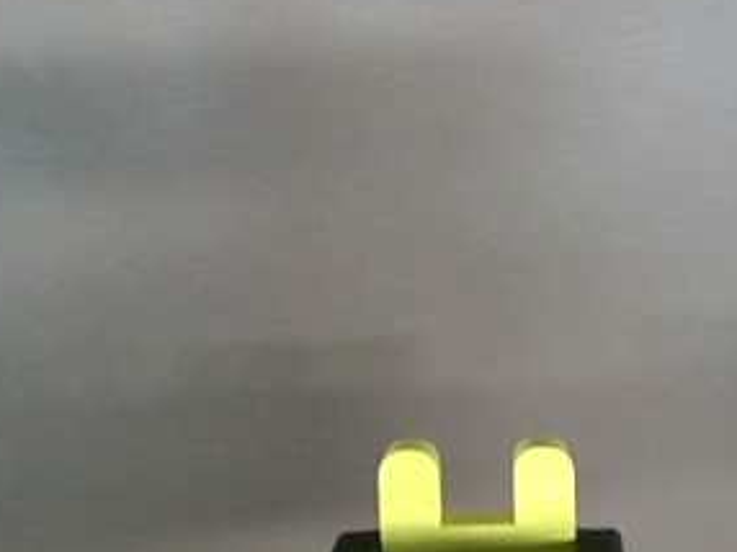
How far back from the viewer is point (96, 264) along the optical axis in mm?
254

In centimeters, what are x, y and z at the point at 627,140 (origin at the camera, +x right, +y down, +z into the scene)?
(6.2, -3.2, 23.2)

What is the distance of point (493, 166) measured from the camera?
0.779 feet

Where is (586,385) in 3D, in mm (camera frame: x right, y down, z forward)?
(54, 27, 245)

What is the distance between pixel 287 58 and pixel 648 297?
0.10m

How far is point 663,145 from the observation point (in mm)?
231

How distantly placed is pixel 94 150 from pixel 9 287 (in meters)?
0.04

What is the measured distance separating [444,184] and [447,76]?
26 mm

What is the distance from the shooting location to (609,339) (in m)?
0.24

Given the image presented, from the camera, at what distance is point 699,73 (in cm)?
22.7

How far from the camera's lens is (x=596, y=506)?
0.25 m

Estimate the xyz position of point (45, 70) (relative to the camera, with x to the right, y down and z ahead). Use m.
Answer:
(-0.074, -0.048, 0.246)

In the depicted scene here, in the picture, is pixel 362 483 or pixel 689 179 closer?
pixel 689 179

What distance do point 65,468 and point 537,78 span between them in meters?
0.15

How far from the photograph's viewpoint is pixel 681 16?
0.23 metres

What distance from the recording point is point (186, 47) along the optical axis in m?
0.24

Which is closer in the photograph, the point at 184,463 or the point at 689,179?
the point at 689,179

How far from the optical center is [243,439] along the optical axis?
258 mm

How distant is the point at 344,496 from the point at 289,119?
9.4cm
